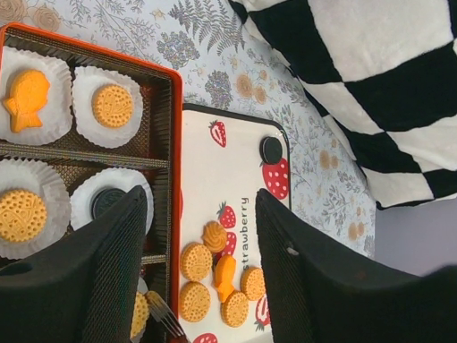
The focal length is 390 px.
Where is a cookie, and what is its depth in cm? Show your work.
Location: (20, 213)
Opposite edges: (18, 190), (18, 242)
Size in the image = 242 - 190 = 52 px
Actual size ≈ 4.7 cm
Distance from the camera = focal length * actual size / size in the image = 390 * 4.7 / 52 = 35.2 cm
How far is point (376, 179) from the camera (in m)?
0.84
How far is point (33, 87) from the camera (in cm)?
36.6
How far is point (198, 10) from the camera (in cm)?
56.5
